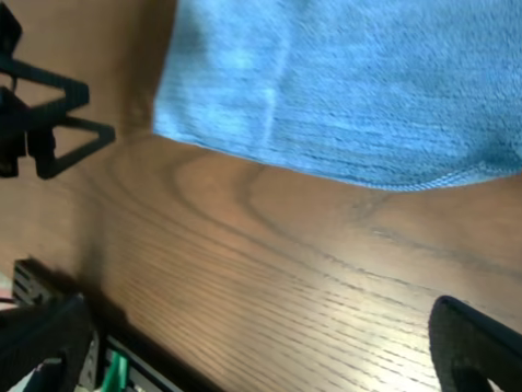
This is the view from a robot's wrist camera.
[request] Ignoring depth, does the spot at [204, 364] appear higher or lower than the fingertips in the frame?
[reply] lower
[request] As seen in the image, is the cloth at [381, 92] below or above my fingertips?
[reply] above
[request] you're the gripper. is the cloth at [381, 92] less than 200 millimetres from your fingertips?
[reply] yes
